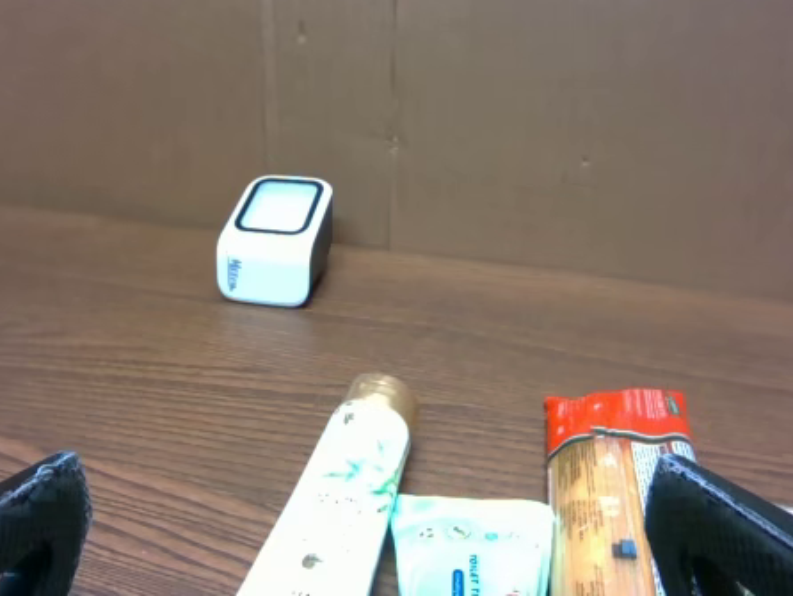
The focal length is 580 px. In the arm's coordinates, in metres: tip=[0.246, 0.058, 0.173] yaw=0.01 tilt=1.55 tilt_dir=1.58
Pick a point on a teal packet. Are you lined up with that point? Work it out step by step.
Teal packet: at (470, 543)
Spot straight below the gripper: below the picture
Error right in the picture ~ 0.050 m
Error up in the picture ~ 0.117 m
Picture right, in the arm's axes = (cos(yaw), sin(yaw)) = (cos(0.01), sin(0.01)) = (1.000, 0.010)
Picture up, in the arm's axes = (-sin(yaw), cos(yaw)) = (-0.010, 1.000)
Move = error right * picture right + error up * picture up = 0.050 * (1.000, 0.010) + 0.117 * (-0.010, 1.000) = (0.049, 0.118) m
Goal = tip + move = (0.246, 0.058) + (0.049, 0.118) = (0.295, 0.176) m
Length of the move = sqrt(0.049**2 + 0.118**2) = 0.128 m
Lined up (within 0.02 m)? 0.128 >= 0.02, so no
